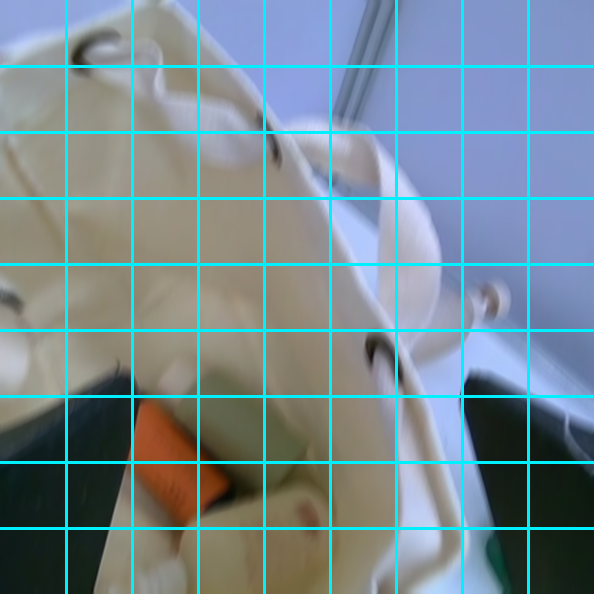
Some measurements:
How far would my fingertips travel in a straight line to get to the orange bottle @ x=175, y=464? Roughly 40.9 centimeters.
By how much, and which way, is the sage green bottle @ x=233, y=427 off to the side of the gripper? Left: 7.3 centimeters.
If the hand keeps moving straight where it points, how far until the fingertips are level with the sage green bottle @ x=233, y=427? Roughly 18.6 centimeters.
